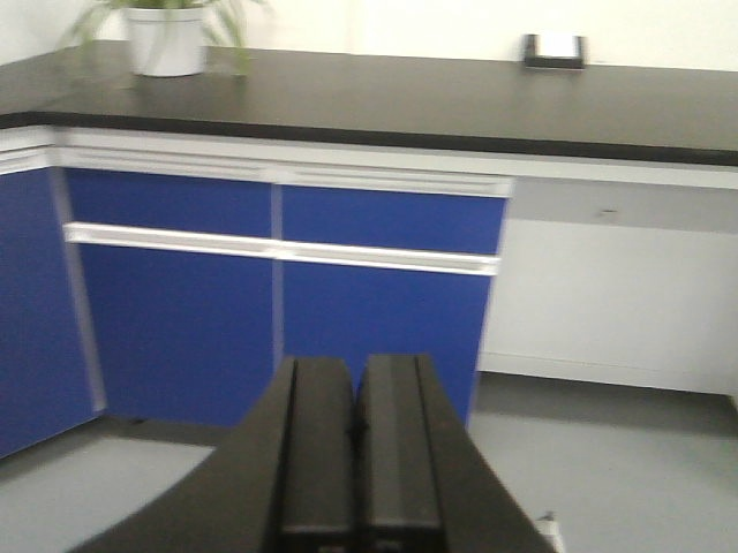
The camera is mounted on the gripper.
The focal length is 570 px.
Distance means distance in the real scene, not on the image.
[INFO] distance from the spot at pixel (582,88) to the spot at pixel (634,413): 83.7 cm
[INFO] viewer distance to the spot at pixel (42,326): 106.6 cm
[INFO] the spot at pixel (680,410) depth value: 148.4 cm
